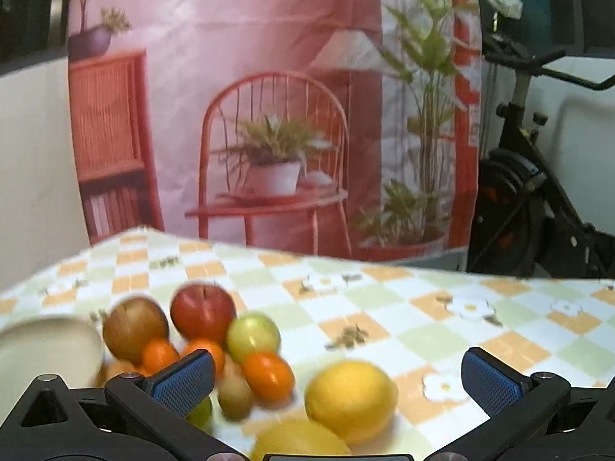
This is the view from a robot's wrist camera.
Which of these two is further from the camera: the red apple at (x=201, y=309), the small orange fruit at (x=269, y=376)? red apple
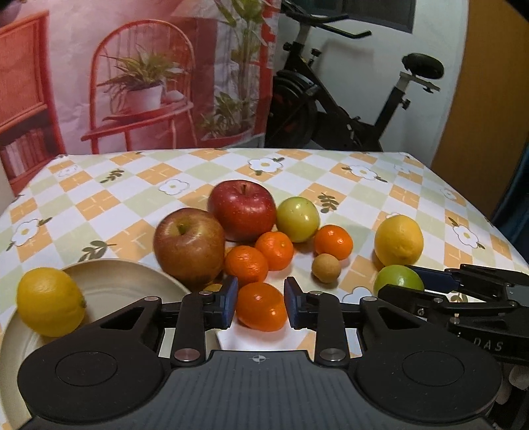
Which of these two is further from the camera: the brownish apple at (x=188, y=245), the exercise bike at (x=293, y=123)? exercise bike
